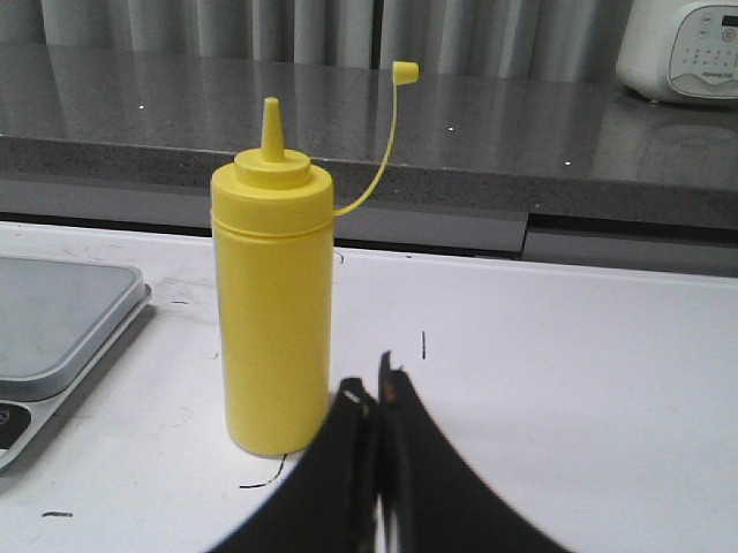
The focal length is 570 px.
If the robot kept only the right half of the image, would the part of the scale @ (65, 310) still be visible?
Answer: no
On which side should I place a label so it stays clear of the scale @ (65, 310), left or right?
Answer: right
